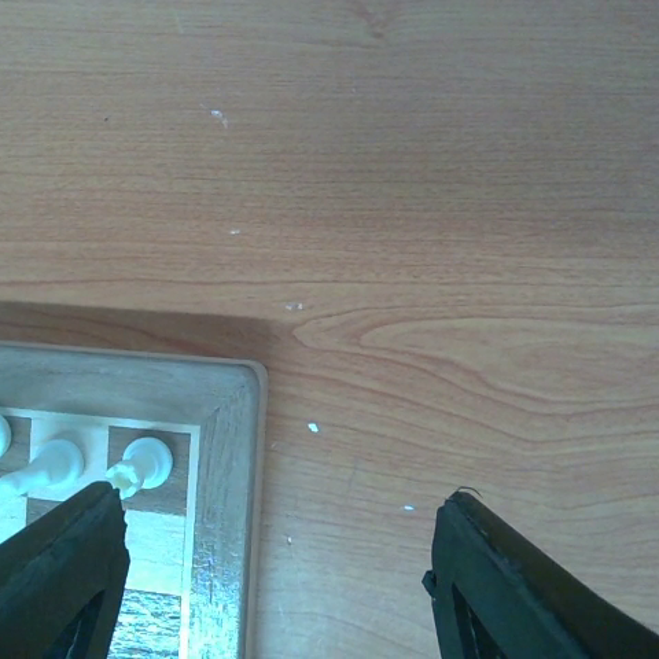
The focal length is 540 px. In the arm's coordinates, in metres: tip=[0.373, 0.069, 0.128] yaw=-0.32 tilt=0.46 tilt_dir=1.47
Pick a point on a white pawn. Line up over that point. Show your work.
White pawn: at (59, 463)
Spot straight below the gripper: (319, 415)
Error right in the image ≈ -0.088 m
Error up in the image ≈ -0.013 m
Image right, in the arm's axes = (cos(yaw), sin(yaw)) = (cos(-0.32), sin(-0.32)) = (0.949, -0.315)
Image up, in the arm's axes = (-sin(yaw), cos(yaw)) = (0.315, 0.949)
Move = error right * image right + error up * image up = -0.088 * (0.949, -0.315) + (-0.013) * (0.315, 0.949) = (-0.088, 0.015) m
Goal = tip + move = (0.373, 0.069) + (-0.088, 0.015) = (0.285, 0.084) m
Length of the move = sqrt((-0.088)^2 + 0.015^2) = 0.089 m
Lined up already (within 0.02 m)? 0.089 >= 0.02, so no
